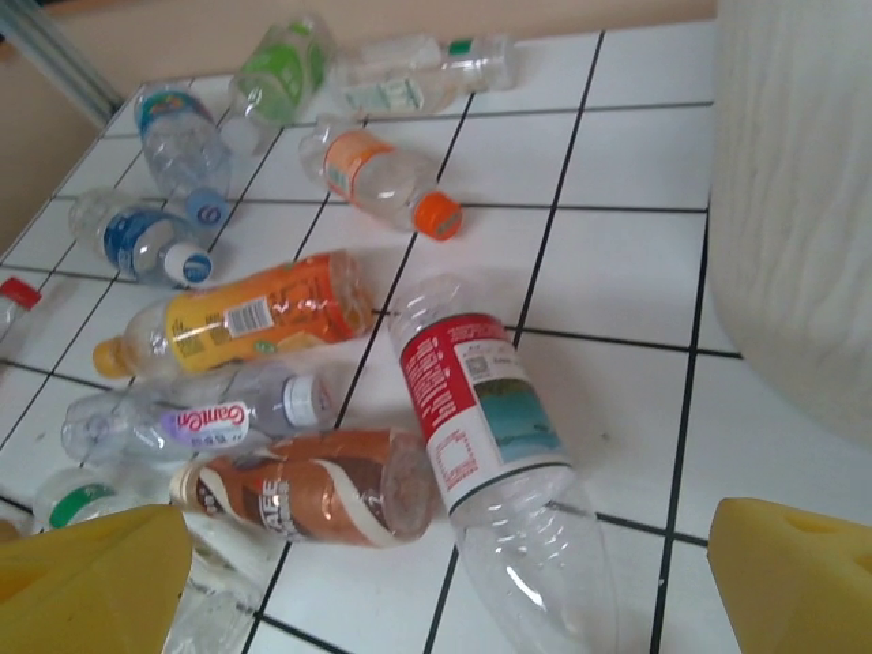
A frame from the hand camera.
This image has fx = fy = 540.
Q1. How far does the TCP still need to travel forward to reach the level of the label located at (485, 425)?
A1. 132 mm

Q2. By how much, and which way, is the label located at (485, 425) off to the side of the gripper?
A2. Right by 20 mm

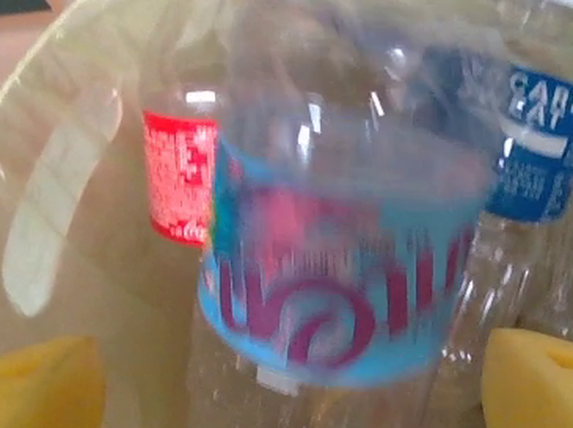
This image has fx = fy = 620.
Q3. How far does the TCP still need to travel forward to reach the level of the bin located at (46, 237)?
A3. 101 mm

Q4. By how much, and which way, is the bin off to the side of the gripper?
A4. Left by 79 mm

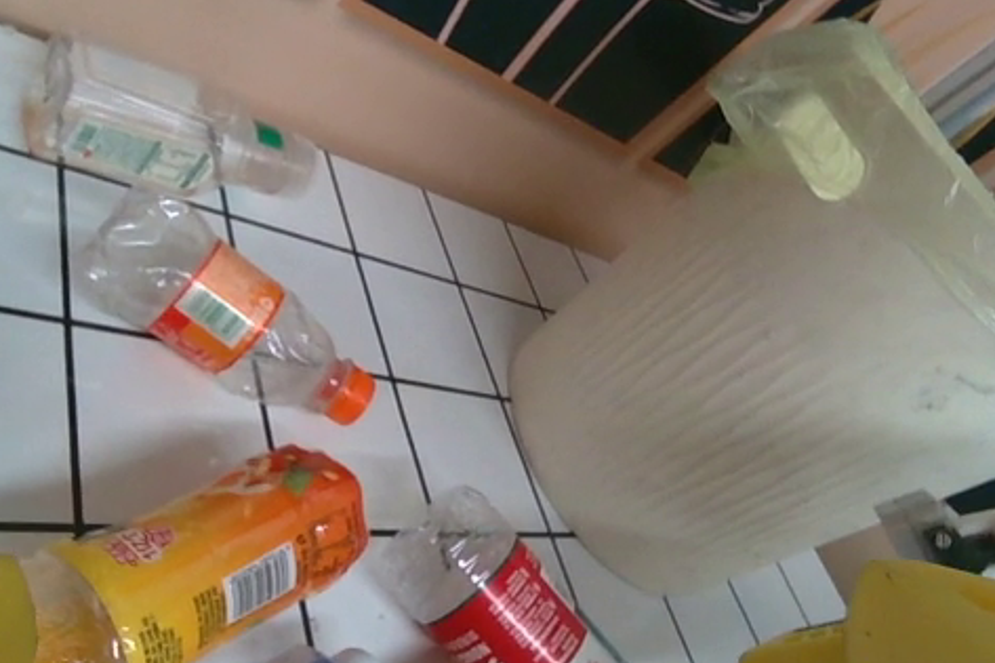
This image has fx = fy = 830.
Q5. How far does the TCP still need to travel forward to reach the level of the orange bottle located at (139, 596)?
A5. 123 mm

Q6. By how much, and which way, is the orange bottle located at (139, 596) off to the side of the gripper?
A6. Left by 93 mm

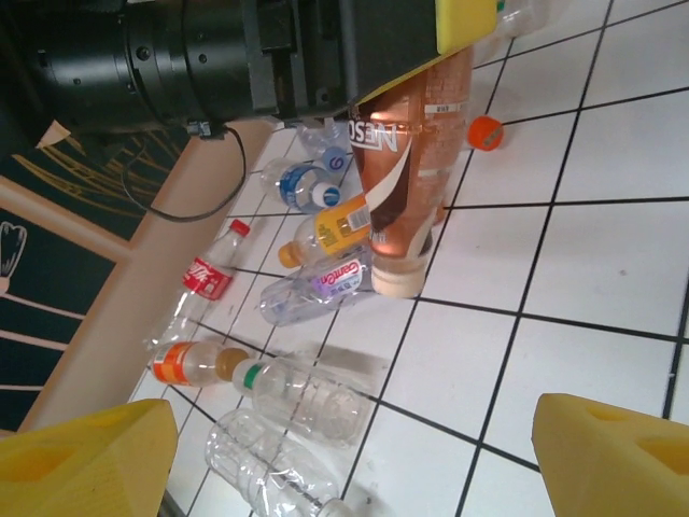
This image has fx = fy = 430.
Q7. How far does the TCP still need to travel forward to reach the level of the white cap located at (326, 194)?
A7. 438 mm

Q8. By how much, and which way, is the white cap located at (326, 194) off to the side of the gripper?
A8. Left by 25 mm

